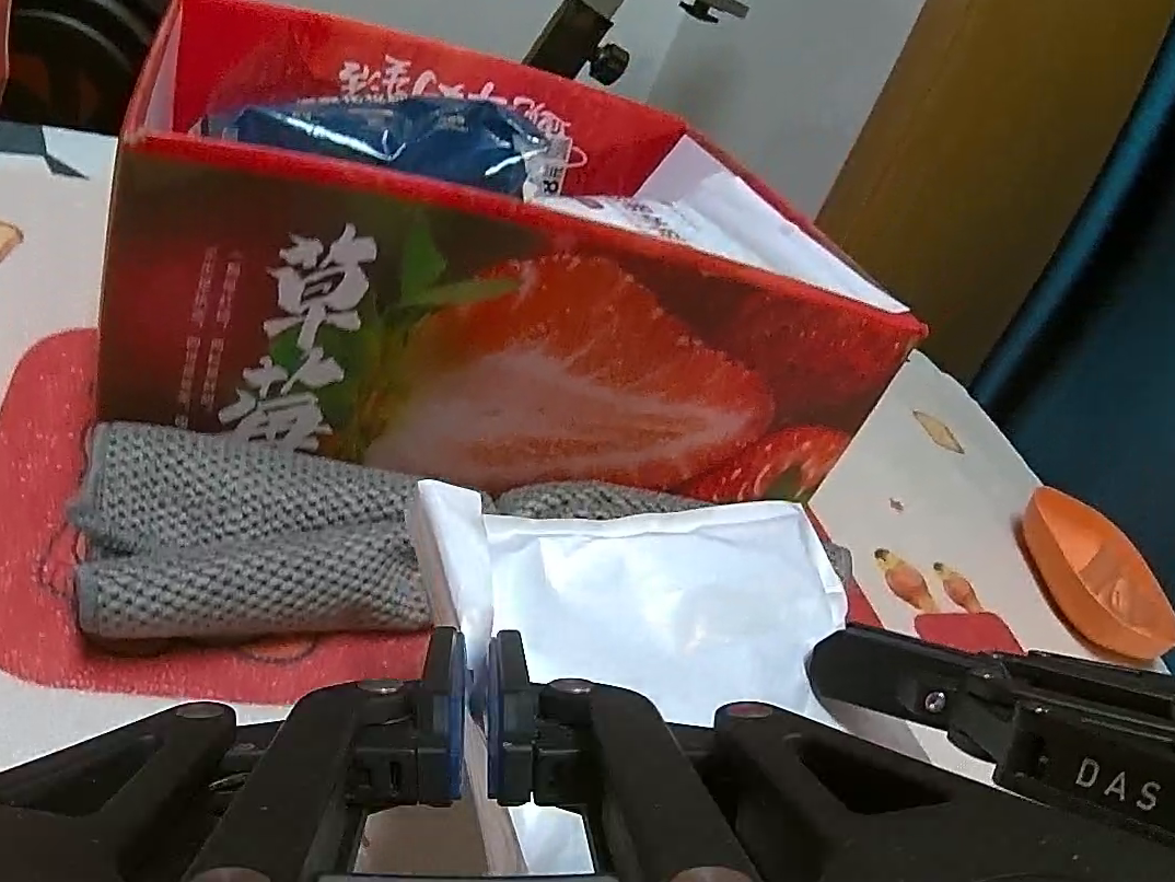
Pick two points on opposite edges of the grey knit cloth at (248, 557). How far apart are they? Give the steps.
Actual size ~ 5.7 cm
Opposite edges: (248, 444), (248, 637)
Size in pixels = 637 - 444 = 193 px
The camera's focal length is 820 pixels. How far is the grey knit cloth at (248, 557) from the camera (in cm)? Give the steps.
Depth = focal length * actual size / size in pixels = 820 * 5.7 / 193 = 24.2 cm
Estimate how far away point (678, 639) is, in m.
0.191
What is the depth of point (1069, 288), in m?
0.793
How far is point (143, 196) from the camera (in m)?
0.191
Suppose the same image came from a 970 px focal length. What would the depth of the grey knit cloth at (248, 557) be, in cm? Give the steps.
Depth = focal length * actual size / size in pixels = 970 * 5.7 / 193 = 28.6 cm
